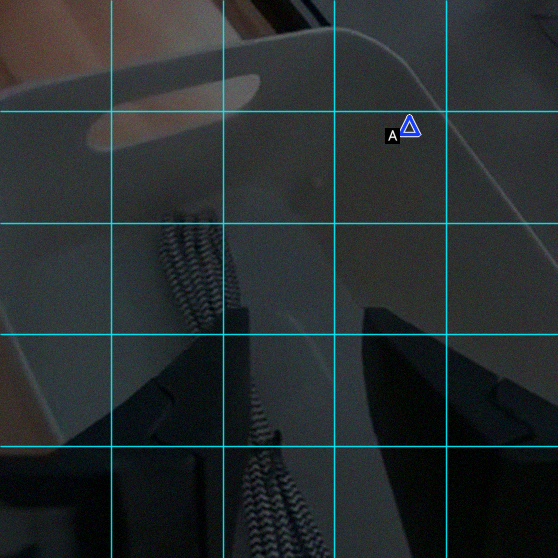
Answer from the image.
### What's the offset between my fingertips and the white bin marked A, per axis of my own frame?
3.7 cm right, 2.7 cm up and 9.2 cm forward

